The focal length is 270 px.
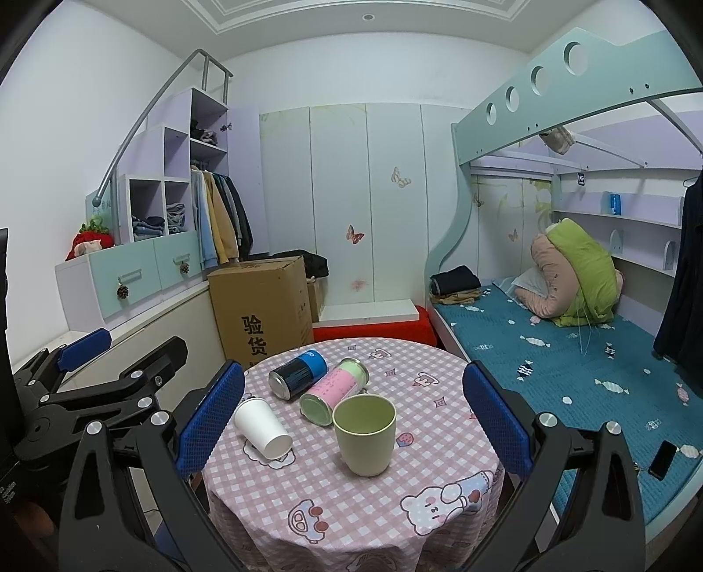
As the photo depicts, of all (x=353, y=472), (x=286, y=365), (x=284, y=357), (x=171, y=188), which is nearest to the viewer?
(x=353, y=472)

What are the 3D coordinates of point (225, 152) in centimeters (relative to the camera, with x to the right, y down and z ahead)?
(-89.3, -94.8, 161.8)

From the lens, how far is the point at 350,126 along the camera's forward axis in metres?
1.660

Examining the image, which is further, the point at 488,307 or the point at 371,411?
the point at 488,307

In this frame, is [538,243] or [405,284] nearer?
[538,243]

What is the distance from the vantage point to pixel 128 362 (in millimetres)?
665

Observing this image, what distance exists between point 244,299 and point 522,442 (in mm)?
1300

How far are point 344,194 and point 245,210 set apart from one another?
2.306 feet

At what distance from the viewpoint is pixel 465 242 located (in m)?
1.827

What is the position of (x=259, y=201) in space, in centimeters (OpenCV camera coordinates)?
(-64.0, -59.0, 175.1)

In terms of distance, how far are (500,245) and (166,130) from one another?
7.512ft

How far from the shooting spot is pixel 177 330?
977 millimetres

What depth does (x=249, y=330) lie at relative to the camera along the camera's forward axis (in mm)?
1282

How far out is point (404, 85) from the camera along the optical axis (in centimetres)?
156.5

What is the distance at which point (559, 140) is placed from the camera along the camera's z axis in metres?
0.721

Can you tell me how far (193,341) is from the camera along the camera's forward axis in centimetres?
108.5

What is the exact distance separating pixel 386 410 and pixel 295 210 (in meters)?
1.704

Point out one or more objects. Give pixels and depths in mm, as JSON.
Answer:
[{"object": "table", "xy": [352, 506], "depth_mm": 258}]
